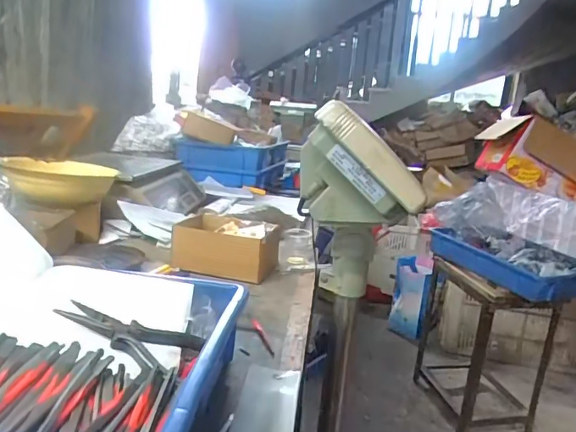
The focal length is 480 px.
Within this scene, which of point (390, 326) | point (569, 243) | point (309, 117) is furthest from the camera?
point (309, 117)

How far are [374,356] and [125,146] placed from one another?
117.1 cm

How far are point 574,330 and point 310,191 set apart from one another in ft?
5.079

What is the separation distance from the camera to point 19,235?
46.8 cm

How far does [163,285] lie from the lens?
498 mm

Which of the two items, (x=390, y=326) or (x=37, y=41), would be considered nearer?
(x=37, y=41)

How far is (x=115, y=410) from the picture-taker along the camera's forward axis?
1.068ft

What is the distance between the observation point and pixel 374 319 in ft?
6.711

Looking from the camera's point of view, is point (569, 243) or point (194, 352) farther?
point (569, 243)

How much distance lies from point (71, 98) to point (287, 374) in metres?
1.178

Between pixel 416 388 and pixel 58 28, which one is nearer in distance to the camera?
pixel 58 28

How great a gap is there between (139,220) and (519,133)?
138.6cm

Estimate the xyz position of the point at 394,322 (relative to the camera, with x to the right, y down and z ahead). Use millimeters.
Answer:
(457, 457, 2042)

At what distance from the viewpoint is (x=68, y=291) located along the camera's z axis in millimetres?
482

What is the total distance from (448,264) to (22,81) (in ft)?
4.271

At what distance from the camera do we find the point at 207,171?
4.635 feet

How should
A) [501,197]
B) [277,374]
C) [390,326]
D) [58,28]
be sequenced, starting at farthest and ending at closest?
[390,326] → [501,197] → [58,28] → [277,374]

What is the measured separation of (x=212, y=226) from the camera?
0.809m

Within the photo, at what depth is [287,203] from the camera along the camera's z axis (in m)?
1.364

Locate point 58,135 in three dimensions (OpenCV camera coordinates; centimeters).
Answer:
(-52.6, -18.6, 109.2)

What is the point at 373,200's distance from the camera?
0.529m

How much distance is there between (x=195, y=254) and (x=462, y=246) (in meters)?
0.981

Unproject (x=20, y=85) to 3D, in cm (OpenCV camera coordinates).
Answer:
(-71.1, -34.6, 126.5)
